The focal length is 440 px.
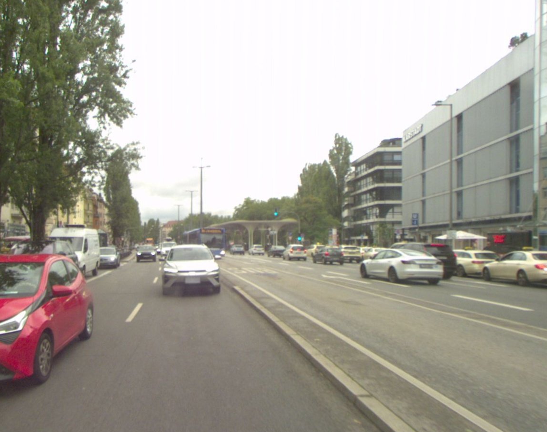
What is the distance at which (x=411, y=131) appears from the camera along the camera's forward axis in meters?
75.9

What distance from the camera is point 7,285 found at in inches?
225

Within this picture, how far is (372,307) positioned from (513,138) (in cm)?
4571

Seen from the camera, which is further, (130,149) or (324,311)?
(130,149)

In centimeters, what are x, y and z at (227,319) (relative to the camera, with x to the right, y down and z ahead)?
(-104, 217, 893)

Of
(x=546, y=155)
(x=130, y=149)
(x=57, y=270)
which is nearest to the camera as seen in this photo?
(x=57, y=270)

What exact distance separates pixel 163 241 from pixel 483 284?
35.6 meters

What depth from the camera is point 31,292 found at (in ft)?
18.3

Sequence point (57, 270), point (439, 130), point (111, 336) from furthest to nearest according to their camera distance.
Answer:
point (439, 130), point (111, 336), point (57, 270)

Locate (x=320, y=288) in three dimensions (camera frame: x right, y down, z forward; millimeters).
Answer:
(1328, 2338, 14250)

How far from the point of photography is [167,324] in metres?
8.68

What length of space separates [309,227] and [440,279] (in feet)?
177

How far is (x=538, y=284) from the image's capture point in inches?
826

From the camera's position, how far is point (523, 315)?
10858 mm

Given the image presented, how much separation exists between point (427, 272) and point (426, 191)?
5757 centimetres

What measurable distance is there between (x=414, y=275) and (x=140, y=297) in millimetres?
10223

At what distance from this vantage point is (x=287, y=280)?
16811mm

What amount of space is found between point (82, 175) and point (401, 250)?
21330 millimetres

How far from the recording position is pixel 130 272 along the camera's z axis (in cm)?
2433

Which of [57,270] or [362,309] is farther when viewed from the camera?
[362,309]

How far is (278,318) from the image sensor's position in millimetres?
8708

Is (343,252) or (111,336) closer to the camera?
(111,336)

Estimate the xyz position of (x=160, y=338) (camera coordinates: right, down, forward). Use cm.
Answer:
(-203, 216, 728)
